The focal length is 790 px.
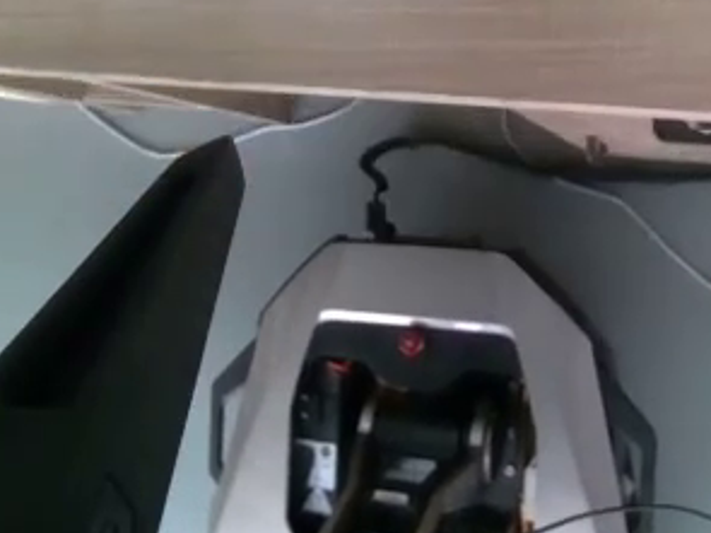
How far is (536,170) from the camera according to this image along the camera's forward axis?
3.616ft

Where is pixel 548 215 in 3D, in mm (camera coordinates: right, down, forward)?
(275, -72, 1094)

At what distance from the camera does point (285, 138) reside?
125.5 centimetres

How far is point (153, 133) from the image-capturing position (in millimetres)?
1371

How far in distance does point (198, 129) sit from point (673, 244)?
781 millimetres

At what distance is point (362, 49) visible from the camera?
1.429 ft

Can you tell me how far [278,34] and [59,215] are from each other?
1091mm

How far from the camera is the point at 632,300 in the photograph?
105.0 centimetres

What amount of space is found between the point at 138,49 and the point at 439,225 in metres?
0.714

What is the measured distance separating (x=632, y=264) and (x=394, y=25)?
0.730 meters

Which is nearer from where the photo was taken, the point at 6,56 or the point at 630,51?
the point at 630,51

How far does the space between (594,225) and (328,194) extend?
404mm

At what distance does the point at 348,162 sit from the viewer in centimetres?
120.9

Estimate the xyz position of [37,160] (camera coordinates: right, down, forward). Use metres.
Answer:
(-0.549, -0.191, 1.473)

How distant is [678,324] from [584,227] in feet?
0.603

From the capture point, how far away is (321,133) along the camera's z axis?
4.031ft

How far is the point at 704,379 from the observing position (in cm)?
101.4

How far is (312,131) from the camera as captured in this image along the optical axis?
1.237 metres

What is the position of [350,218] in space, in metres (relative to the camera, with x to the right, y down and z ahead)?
(-0.004, -0.075, 1.205)
